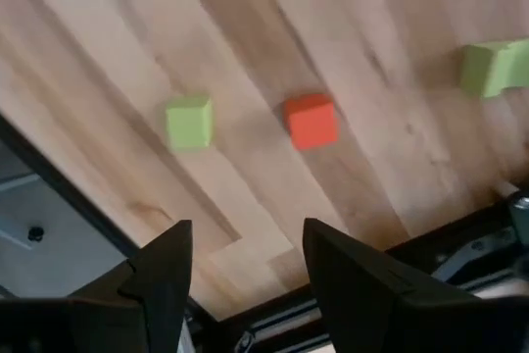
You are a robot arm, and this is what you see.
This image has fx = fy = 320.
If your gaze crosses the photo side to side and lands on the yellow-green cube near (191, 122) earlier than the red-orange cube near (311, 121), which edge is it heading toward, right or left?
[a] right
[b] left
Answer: a
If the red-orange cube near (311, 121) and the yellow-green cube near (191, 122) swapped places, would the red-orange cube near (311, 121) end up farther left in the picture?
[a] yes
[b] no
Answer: a
